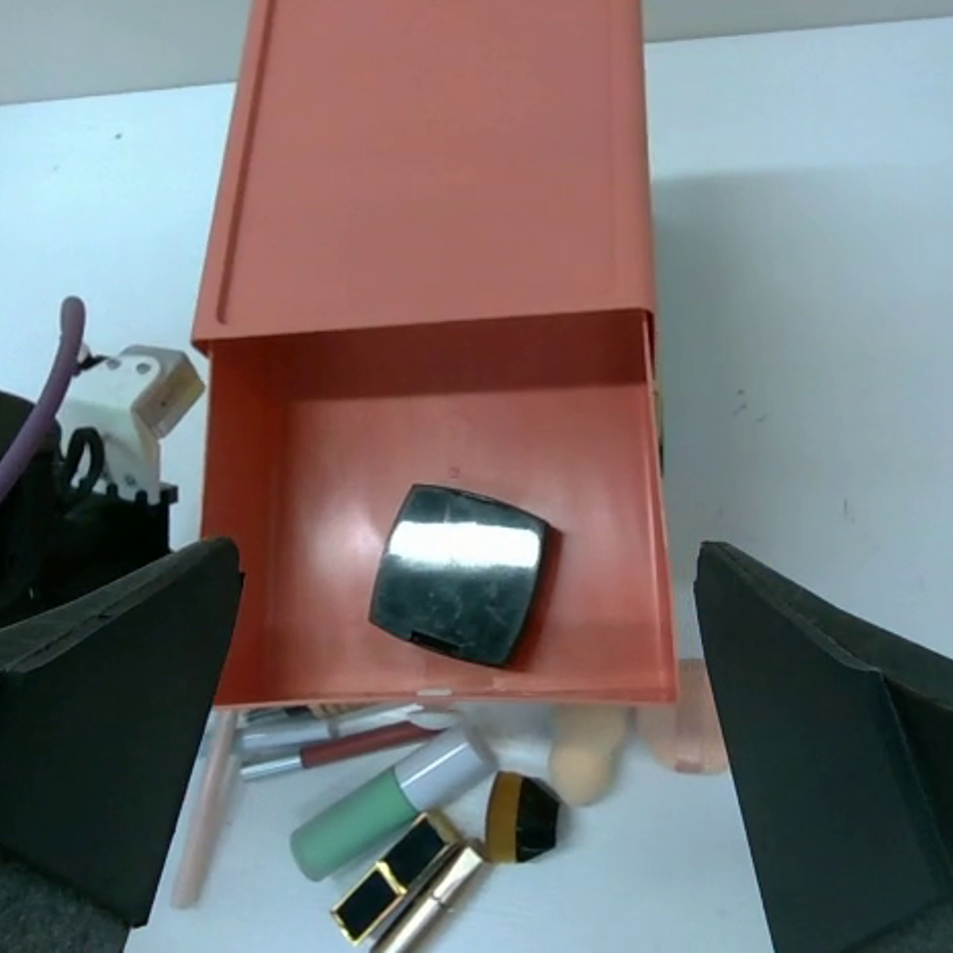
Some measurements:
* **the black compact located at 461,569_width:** 6.5 cm.
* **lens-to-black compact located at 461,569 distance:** 32.9 cm.
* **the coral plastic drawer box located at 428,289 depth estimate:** 31.1 cm.
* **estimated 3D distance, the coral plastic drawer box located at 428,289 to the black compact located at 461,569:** 11.3 cm.
